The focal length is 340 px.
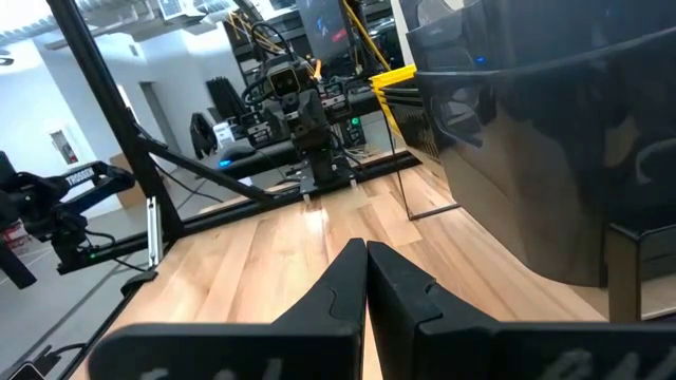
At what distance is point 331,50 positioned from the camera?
48.14 inches

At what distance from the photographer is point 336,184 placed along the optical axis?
0.77m

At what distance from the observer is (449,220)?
511 mm

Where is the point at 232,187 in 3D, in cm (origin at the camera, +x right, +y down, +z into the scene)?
(-23.3, -1.1, 78.1)

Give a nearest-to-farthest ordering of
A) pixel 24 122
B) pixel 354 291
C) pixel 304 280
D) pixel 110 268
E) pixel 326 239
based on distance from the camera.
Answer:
pixel 354 291 → pixel 304 280 → pixel 326 239 → pixel 110 268 → pixel 24 122

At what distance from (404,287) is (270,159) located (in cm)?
103.4

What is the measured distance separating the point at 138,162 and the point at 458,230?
0.63 metres

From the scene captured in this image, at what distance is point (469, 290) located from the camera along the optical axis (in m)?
0.36

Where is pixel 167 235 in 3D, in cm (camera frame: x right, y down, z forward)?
(-37.0, 9.7, 75.2)

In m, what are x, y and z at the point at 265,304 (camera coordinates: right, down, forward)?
(-0.088, 0.143, 0.436)

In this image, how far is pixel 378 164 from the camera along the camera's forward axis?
819mm

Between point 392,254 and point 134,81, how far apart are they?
5183mm

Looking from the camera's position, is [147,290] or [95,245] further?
[95,245]

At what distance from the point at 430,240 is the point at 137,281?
0.51 meters

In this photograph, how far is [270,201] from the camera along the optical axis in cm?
78.5

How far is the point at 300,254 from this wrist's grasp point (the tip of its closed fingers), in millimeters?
440

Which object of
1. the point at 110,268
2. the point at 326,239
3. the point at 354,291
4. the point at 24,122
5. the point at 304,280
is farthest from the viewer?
the point at 24,122

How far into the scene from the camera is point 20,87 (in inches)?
157.65

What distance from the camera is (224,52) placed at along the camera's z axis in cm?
455.2

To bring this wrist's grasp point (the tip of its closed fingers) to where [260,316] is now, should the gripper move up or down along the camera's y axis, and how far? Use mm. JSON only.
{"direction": "down", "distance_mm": 132}

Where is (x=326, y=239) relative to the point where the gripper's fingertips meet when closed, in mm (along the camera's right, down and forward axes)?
(-24, 59, 454)

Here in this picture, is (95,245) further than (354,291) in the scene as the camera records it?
Yes

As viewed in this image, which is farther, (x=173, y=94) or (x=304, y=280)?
(x=173, y=94)

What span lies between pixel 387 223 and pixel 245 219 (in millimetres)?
357

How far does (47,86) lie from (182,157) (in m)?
4.73

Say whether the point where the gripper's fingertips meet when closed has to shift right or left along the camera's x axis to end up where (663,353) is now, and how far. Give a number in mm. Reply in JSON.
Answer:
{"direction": "right", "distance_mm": 24}

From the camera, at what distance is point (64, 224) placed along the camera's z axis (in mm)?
753
